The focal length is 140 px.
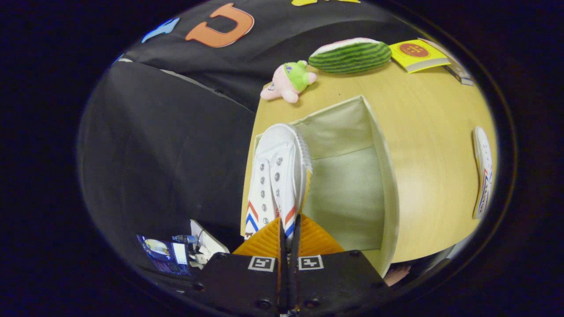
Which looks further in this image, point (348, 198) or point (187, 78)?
point (187, 78)

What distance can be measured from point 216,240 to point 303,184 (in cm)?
70.0

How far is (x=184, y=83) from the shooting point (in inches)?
20.91

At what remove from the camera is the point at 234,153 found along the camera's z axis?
0.909 metres

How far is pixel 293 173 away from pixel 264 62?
2.364ft

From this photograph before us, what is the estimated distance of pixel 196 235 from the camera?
66.6cm

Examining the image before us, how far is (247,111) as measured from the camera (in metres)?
0.887

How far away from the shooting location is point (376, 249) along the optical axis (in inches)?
7.35

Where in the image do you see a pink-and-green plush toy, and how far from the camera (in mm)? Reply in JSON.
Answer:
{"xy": [288, 81], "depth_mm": 410}

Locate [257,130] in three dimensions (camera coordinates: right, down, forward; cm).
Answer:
(-12.1, -14.4, 57.1)

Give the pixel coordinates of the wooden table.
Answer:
(427, 119)

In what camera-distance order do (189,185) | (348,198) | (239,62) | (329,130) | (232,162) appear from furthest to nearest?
(232,162)
(189,185)
(239,62)
(348,198)
(329,130)

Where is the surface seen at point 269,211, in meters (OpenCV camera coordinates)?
(-0.017, 0.063, 0.141)

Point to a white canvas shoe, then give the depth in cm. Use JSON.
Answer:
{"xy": [277, 176], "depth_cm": 14.2}

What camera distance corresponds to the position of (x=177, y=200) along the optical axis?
0.687m

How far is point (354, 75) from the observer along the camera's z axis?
1.173 feet

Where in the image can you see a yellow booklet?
[414,54]

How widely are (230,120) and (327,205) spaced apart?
2.629 ft

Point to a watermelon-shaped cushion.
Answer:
(350,55)

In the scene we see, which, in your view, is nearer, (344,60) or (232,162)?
(344,60)

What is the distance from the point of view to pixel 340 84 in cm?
38.4

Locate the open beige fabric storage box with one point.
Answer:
[388, 185]

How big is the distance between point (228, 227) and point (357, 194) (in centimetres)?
107.2
